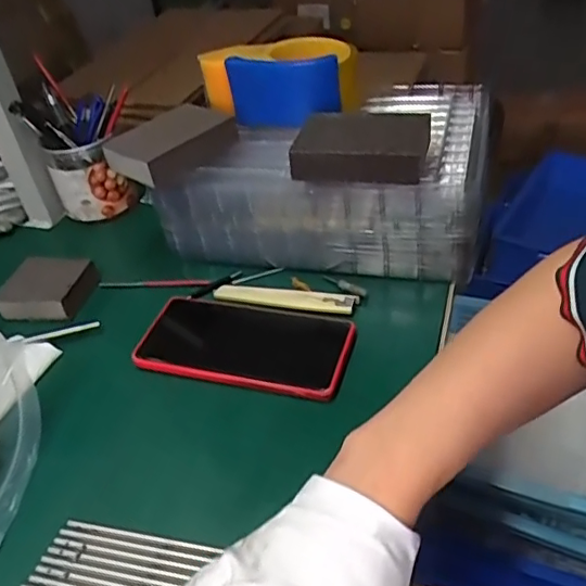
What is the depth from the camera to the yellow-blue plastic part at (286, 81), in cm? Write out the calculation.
Edge pixels: (206, 94), (357, 73)
Physical size parallel to the image plane ≈ 14.3 cm
Size in the image = sqrt((357 - 206)^2 + (94 - 73)^2) = 152 px
Focal length ≈ 610 px
Depth = focal length * physical size / size in the image = 610 * 14.3 / 152 = 57.4 cm
